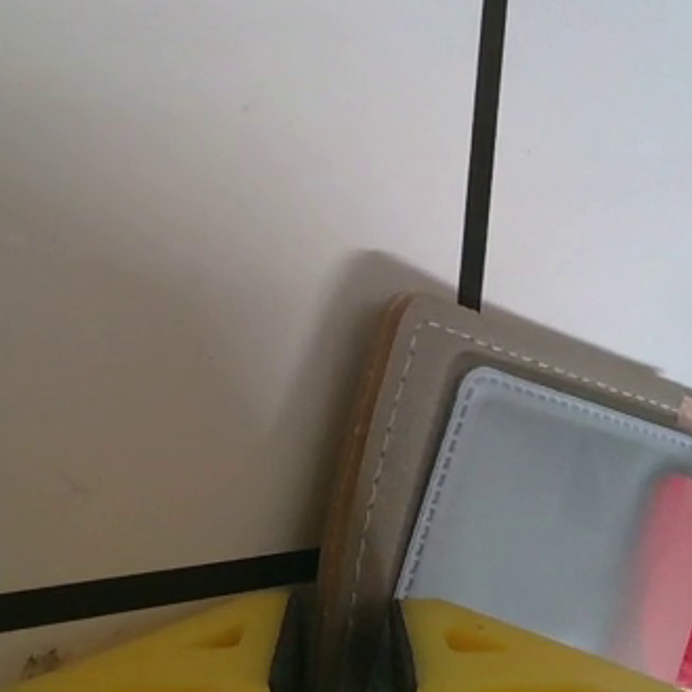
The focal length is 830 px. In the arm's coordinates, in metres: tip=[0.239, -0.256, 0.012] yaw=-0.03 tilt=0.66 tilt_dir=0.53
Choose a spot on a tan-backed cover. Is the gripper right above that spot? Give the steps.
Tan-backed cover: at (391, 453)
Spot straight below the gripper: (346, 633)
Offset right in the picture ~ 0.005 m
Offset up in the picture ~ 0.020 m
Picture right, in the arm's axes = (cos(yaw), sin(yaw)) = (cos(-0.03), sin(-0.03)) = (1.000, -0.030)
Picture up, in the arm's axes = (-sin(yaw), cos(yaw)) = (0.030, 1.000)
Move = offset right * picture right + offset up * picture up = 0.005 * (1.000, -0.030) + 0.020 * (0.030, 1.000) = (0.006, 0.020) m
Goal = tip + move = (0.239, -0.256) + (0.006, 0.020) = (0.245, -0.236) m
Length of the move = sqrt(0.006**2 + 0.020**2) = 0.021 m
Lined up (within 0.02 m)? 0.021 >= 0.02, so no
